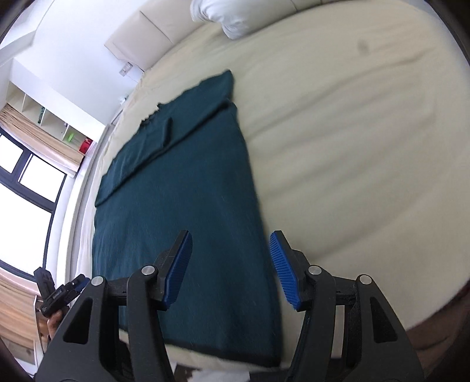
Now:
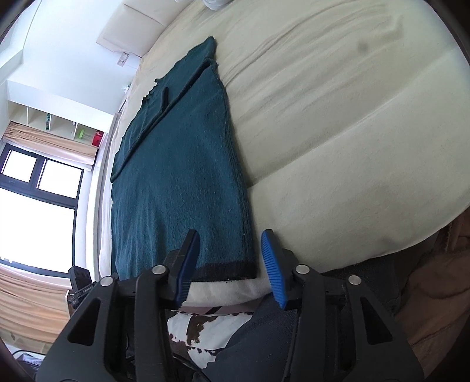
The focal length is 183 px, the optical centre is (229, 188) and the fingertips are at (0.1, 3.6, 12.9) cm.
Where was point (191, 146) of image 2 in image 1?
[201, 207]
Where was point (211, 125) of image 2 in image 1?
[229, 190]
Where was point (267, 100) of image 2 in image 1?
[300, 177]
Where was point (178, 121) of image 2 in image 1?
[185, 168]
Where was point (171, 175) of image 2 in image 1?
[171, 232]
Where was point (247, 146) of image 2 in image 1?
[273, 226]
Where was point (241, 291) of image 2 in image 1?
[255, 366]
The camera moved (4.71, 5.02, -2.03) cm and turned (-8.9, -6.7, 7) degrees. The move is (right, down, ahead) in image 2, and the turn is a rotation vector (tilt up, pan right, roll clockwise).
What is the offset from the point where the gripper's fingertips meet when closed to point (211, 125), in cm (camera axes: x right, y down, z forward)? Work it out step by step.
In image 1: (229, 190)
Lens distortion: small
With the camera's turn undone = (229, 190) rotated by (8.9, 6.7, -7) degrees = (249, 160)
Parallax in x = 249 - 211 = 38 px
Pixels from centre = 249 - 229 = 20 px
Depth = (focal length * move right - pixels from centre * move ahead) / parallax = (183 * 4.71 - 20 * (-2.03)) / 38 = (861.93 - (-40.6)) / 38 = 902.53 / 38 = 23.8 cm
Right of the camera ~ -2.5 cm
Down from the camera ~ -8.6 cm
Offset = (right, down, depth) - fingertips = (-2.5, -8.6, 23.8) - (0.1, 3.6, 12.9) = (-2.6, -12.2, 10.9) cm
Between the fingers? no
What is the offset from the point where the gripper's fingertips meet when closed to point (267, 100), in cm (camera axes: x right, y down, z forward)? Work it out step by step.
In image 1: (300, 177)
Lens distortion: large, but it mostly cancels out here
With the camera's turn undone = (300, 177) rotated by (8.9, 6.7, -7) degrees = (324, 136)
Parallax in x = 324 - 267 = 57 px
Pixels from centre = 324 - 229 = 95 px
Depth = (focal length * move right - pixels from centre * move ahead) / parallax = (183 * 4.71 - 95 * (-2.03)) / 57 = (861.93 - (-192.85)) / 57 = 1054.78 / 57 = 18.5 cm
Right of the camera ~ 4.4 cm
Down from the camera ~ -9.8 cm
Offset = (right, down, depth) - fingertips = (4.4, -9.8, 18.5) - (0.1, 3.6, 12.9) = (4.3, -13.4, 5.6) cm
Between the fingers? no
